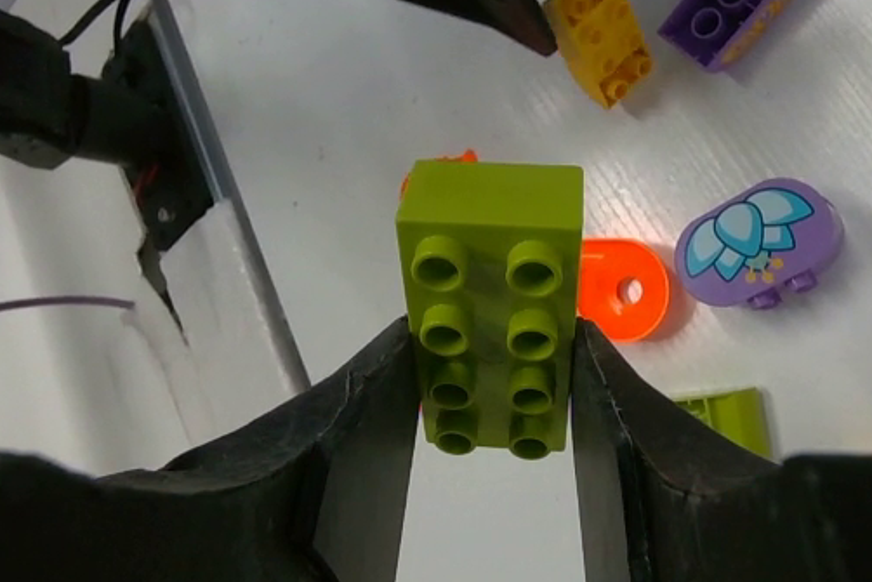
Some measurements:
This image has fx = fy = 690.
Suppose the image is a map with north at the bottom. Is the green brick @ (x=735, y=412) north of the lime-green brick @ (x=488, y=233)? yes
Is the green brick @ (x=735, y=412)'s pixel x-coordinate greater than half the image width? yes
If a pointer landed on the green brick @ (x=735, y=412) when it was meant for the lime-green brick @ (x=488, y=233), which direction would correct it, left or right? left
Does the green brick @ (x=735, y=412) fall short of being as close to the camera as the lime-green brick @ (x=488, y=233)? yes
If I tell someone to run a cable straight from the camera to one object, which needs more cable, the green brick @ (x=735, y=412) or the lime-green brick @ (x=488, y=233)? the green brick
